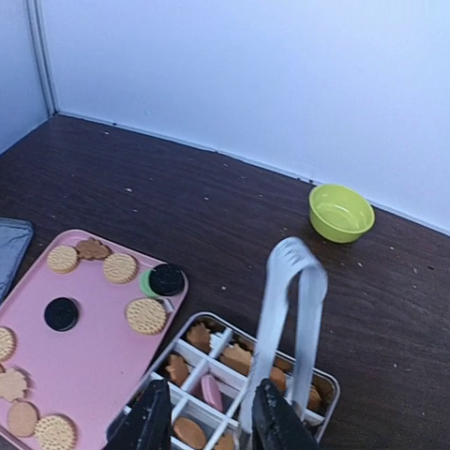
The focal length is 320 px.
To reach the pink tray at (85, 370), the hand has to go left.
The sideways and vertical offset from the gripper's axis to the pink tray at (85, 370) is 5.7 inches left and 8.1 inches down.
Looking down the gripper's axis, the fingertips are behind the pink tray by 6.7 inches.
